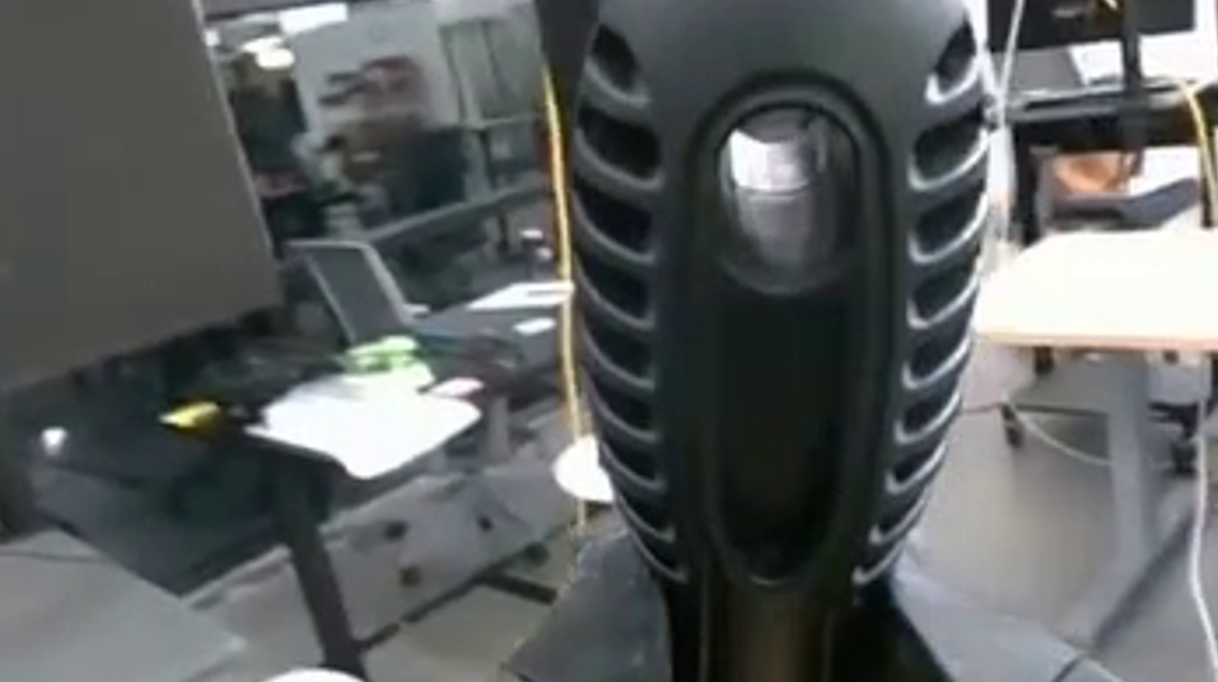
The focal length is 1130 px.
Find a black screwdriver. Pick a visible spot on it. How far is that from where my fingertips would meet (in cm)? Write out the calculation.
Where the fingertips would meet: at (757, 570), depth ≈ 10.9 cm
Black screwdriver: at (785, 99), depth ≈ 7.0 cm
Forward = object depth - fingertip depth = 7.0 - 10.9 = -3.9 cm
Right of the fingertips ≈ -0.2 cm
Down from the fingertips ≈ -3.6 cm
Total distance = √(forward² + right² + down²) = √((-3.9)² + (-0.2)² + (-3.6)²) = 5.3 cm
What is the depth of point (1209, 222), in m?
2.666
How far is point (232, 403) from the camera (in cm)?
247.7
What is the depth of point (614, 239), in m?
0.076
